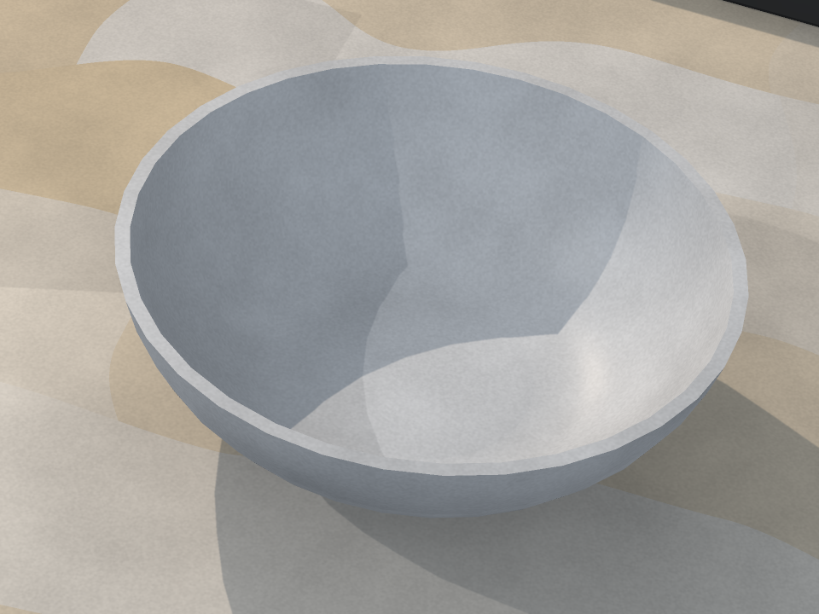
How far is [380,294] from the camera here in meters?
0.475

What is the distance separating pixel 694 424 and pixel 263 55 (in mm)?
156

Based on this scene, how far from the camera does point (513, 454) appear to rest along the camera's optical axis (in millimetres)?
442

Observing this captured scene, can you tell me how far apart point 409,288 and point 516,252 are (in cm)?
2.6

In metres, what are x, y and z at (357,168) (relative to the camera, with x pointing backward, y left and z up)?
(-0.483, 0.012, 0.031)

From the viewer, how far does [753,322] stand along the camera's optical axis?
485 millimetres

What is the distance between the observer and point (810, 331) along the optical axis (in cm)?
48.5

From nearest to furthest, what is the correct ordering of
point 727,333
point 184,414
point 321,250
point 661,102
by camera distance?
1. point 727,333
2. point 184,414
3. point 321,250
4. point 661,102

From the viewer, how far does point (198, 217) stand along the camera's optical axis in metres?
0.459

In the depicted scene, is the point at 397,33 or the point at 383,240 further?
the point at 397,33

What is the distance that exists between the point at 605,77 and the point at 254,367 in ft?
0.477

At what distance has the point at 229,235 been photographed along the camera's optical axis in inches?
18.34

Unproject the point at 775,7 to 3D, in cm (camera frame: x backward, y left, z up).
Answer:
(-57.4, -9.8, 8.0)

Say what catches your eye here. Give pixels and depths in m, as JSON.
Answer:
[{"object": "bowl", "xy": [429, 282], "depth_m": 0.479}]

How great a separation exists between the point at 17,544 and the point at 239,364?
2.44 inches

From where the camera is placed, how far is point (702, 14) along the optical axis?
1.885ft

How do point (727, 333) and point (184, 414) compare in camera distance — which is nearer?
point (727, 333)

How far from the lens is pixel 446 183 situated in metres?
0.485
